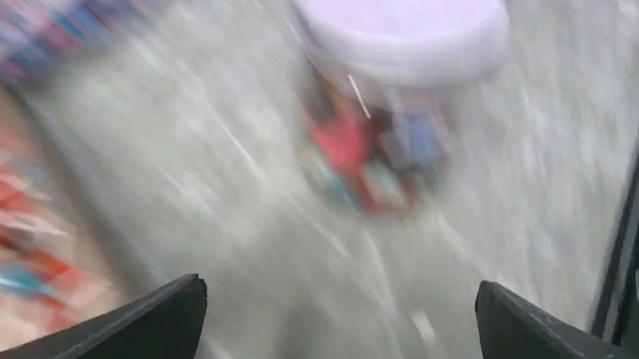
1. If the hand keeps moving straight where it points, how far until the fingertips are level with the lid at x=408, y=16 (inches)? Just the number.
4.4
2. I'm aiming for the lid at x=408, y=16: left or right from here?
right
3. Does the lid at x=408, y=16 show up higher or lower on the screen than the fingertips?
higher
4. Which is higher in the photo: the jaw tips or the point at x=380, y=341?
the jaw tips
